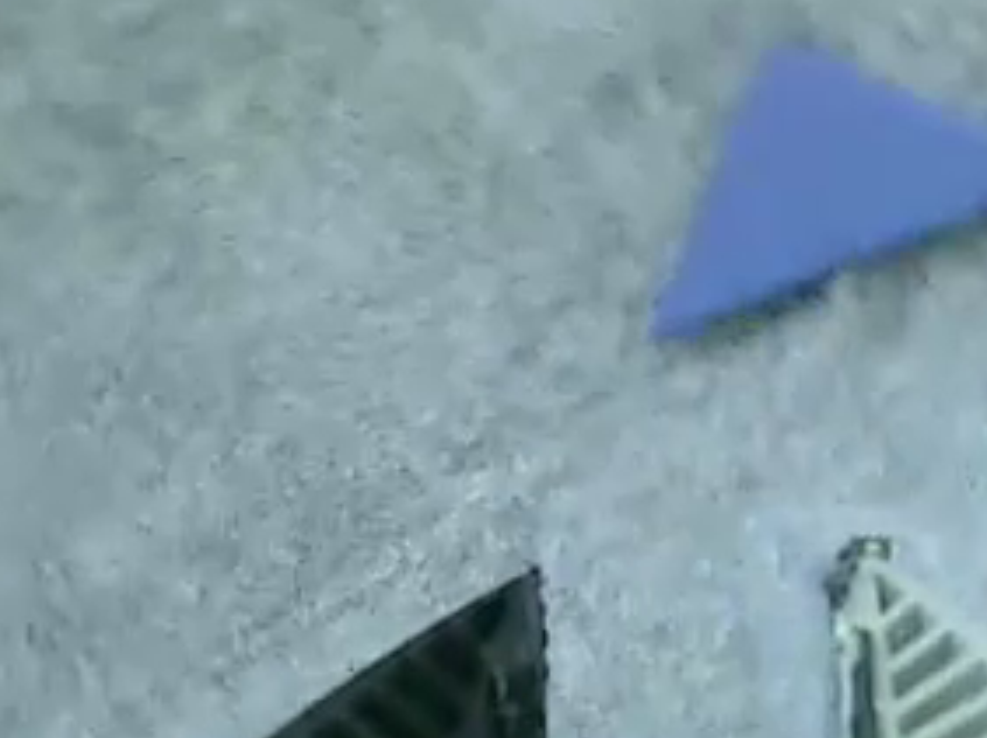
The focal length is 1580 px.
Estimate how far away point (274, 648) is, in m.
0.268
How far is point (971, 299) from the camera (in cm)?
23.0
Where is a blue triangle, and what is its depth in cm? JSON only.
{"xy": [838, 173], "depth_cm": 22.6}
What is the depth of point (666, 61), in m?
0.228
